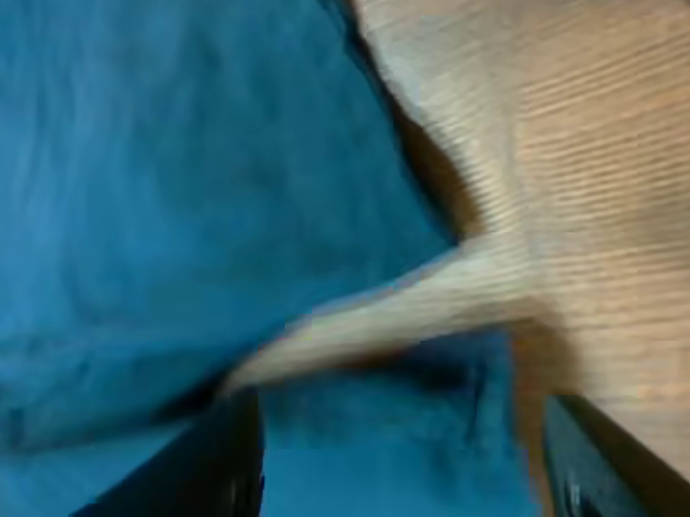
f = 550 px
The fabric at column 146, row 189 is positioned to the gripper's left.
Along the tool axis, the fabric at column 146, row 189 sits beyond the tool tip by 12.0cm.
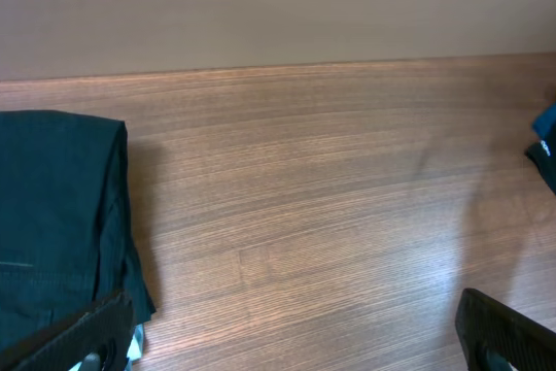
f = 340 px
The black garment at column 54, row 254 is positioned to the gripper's left.
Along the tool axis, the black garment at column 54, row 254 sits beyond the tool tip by 19.9cm.
